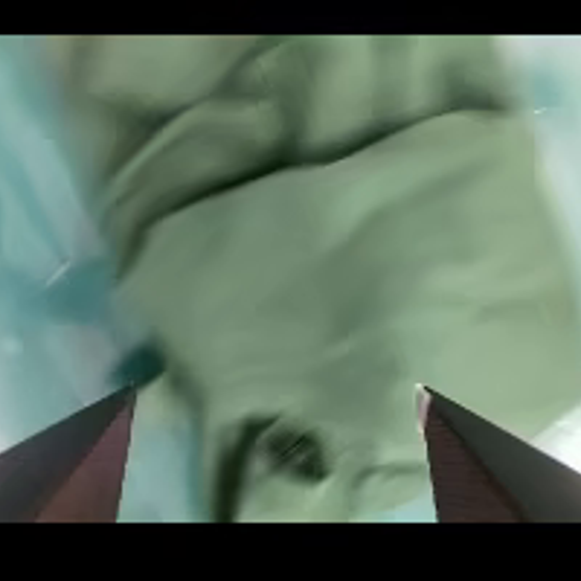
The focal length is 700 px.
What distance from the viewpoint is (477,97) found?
0.402 metres

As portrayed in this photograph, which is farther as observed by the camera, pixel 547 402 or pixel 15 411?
pixel 547 402

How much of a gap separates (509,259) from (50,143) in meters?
0.269

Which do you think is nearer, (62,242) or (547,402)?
(62,242)

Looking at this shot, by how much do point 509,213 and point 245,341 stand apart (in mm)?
179

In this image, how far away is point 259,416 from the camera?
0.383m

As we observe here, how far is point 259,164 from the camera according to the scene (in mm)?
365

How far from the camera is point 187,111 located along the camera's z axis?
1.136 feet

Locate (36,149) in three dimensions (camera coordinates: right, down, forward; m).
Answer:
(-0.119, -0.066, 0.326)

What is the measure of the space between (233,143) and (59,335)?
0.130m

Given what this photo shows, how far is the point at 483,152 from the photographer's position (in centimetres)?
40.8

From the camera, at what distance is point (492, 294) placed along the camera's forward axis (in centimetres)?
42.5

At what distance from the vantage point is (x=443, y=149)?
397 millimetres

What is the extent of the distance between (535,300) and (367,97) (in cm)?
17.0

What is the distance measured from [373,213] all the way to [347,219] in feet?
0.052

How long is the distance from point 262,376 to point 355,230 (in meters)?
0.095

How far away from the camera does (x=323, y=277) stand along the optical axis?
15.17 inches

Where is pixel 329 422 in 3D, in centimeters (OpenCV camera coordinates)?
(2.2, 7.6, 40.0)

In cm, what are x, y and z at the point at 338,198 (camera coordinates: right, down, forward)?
(2.6, -5.0, 38.0)

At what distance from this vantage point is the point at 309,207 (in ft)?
1.230
